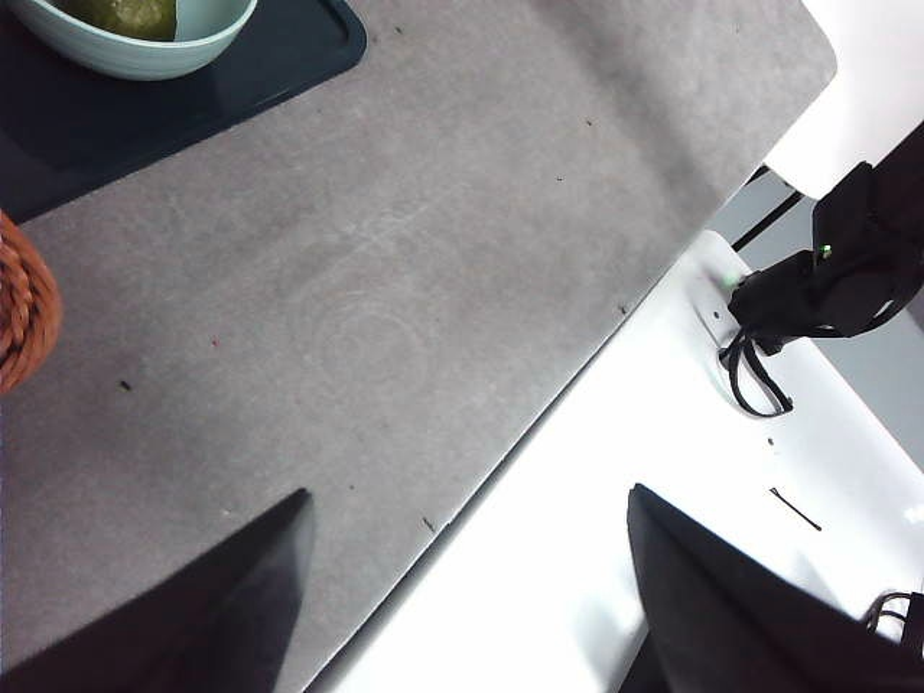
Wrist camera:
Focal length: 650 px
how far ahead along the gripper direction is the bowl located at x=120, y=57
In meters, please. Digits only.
0.230
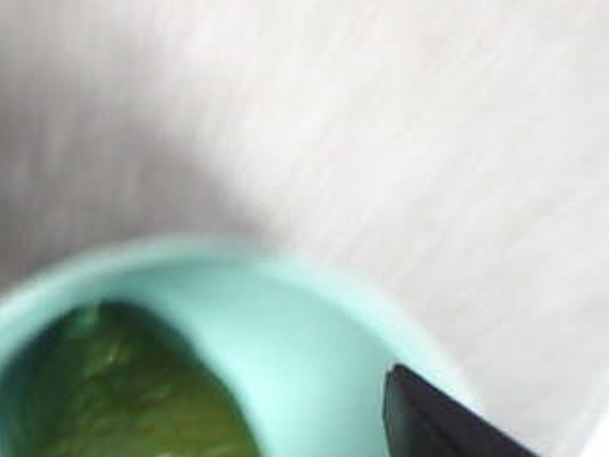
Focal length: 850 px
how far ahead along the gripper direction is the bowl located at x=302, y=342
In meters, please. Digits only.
0.055
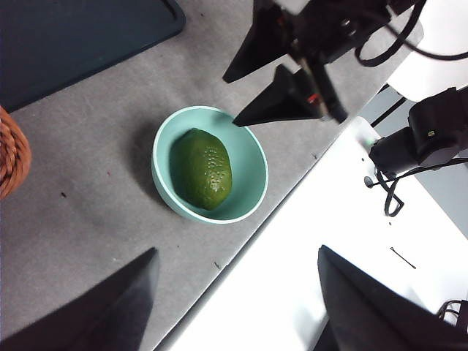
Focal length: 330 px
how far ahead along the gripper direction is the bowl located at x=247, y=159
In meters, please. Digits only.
0.240
